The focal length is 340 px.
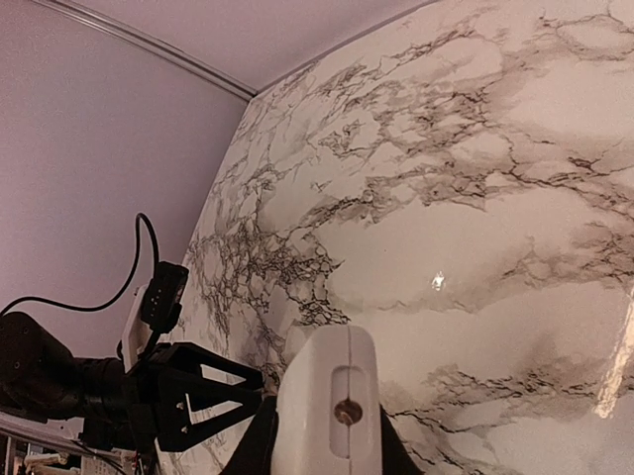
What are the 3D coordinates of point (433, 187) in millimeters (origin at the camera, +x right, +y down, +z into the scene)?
(81, -31, 213)

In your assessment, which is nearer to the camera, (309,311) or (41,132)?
(309,311)

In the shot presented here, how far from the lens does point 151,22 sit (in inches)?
22.23

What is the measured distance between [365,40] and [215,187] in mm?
423

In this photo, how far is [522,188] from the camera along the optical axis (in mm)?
157

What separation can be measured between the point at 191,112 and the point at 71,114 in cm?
28.0

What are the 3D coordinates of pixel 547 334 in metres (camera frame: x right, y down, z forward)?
(0.107, 0.045, 0.123)

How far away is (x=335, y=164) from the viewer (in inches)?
12.71

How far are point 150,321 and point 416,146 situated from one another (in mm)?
238

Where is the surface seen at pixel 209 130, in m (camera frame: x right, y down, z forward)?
(-0.232, -0.244, 0.747)

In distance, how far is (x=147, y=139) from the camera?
67.7 cm

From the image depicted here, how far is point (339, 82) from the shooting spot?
382 millimetres

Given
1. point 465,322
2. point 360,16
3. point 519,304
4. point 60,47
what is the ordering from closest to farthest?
point 519,304 → point 465,322 → point 360,16 → point 60,47

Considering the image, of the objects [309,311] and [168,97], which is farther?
[168,97]

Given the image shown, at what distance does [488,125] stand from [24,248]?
826 millimetres

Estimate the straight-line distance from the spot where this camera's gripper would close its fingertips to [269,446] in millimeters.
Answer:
31

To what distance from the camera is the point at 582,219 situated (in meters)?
0.124

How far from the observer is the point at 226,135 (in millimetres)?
768

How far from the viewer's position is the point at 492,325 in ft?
0.486

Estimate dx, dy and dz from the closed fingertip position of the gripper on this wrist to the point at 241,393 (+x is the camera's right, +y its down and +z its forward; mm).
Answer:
(-54, 68, 142)

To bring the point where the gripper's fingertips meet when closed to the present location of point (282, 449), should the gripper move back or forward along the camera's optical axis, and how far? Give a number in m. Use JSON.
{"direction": "back", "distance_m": 0.035}

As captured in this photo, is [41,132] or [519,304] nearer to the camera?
[519,304]

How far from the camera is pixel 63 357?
205 millimetres

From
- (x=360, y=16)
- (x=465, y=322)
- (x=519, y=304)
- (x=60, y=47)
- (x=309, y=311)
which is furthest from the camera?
(x=60, y=47)

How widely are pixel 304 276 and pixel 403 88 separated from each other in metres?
0.189

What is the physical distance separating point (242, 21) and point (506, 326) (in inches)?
22.48

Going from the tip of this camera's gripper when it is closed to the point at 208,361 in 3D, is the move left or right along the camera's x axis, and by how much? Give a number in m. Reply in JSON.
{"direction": "left", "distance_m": 0.092}
